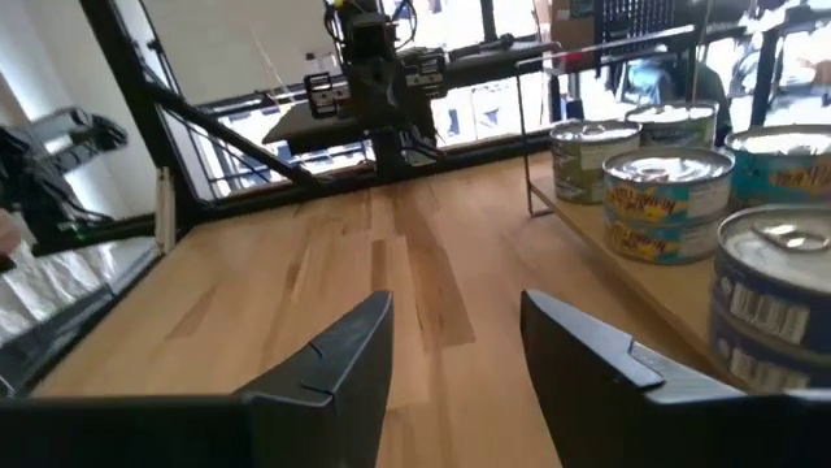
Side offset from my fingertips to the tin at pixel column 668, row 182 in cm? 15.2cm right.
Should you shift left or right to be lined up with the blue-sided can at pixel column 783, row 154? Right.
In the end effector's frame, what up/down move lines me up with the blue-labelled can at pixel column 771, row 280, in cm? 2.5cm down.
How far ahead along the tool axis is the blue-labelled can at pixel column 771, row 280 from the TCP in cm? 6.5cm.
